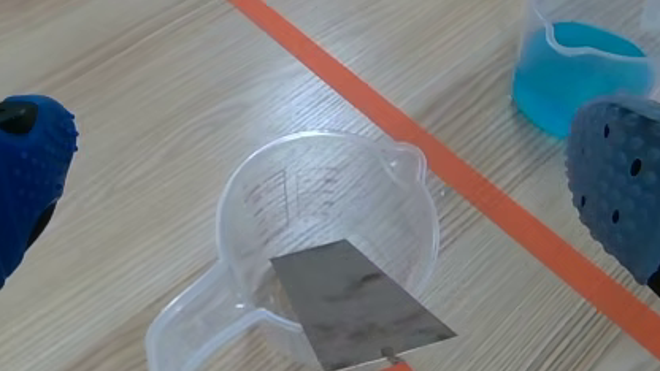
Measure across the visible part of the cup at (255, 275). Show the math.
Actual size: about 13.9 cm
Edge pixels: (146, 346), (426, 166)
Size in the image = sqrt((426 - 146)^2 + (346 - 166)^2) = 333 px
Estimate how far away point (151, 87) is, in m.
0.431
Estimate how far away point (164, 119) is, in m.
0.413
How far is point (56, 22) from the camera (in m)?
0.481
